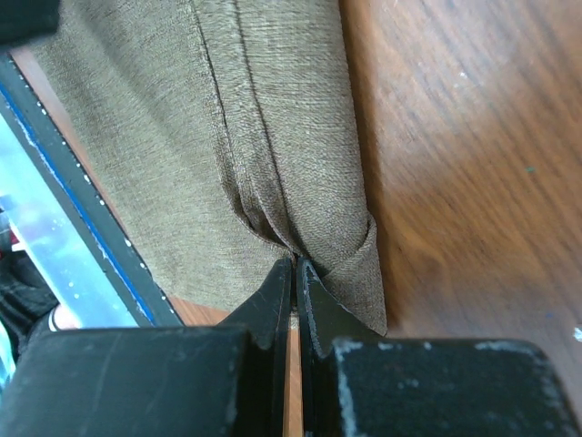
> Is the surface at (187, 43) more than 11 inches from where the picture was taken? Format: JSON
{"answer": false}
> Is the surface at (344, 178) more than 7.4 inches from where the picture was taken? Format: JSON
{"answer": false}
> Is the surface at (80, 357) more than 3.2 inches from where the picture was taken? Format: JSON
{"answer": false}
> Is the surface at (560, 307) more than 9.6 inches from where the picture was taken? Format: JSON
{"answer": false}
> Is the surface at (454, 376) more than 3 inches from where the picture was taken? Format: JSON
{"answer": false}
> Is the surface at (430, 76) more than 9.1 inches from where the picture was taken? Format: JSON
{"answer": false}
